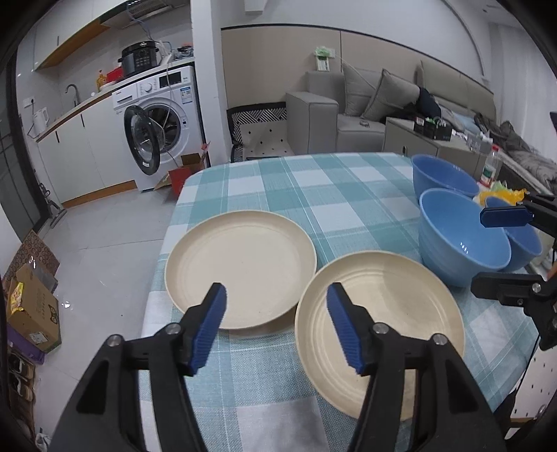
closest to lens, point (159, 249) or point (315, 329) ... Point (315, 329)
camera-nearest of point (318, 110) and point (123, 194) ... Point (318, 110)
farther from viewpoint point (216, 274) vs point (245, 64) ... Point (245, 64)
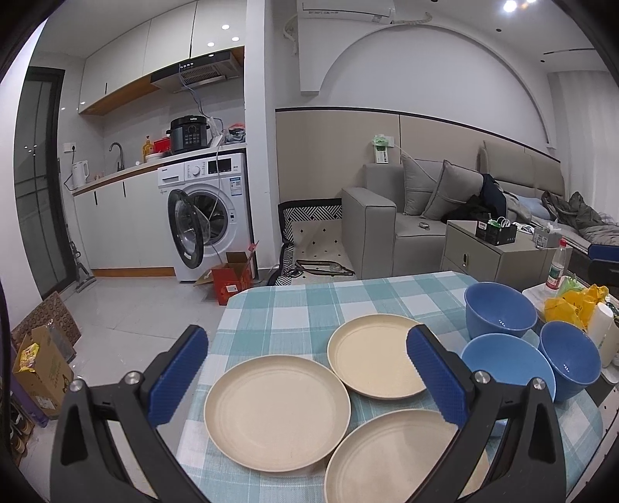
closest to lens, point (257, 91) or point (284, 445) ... Point (284, 445)
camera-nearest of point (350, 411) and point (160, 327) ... Point (350, 411)
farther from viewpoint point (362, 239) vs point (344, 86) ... Point (344, 86)
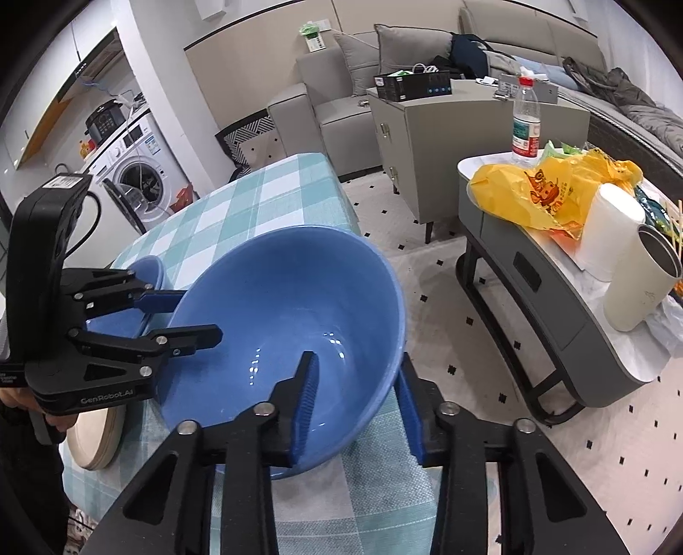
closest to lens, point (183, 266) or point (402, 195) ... Point (183, 266)
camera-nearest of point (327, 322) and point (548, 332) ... Point (327, 322)
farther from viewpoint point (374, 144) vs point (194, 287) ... Point (374, 144)
